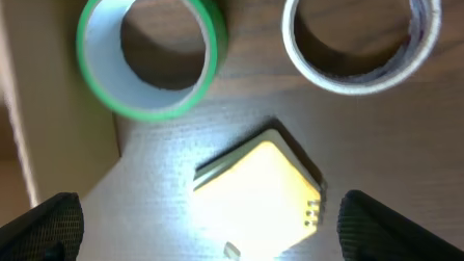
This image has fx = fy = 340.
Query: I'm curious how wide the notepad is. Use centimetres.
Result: 8.4 cm
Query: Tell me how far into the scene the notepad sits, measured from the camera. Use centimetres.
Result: 24.4 cm
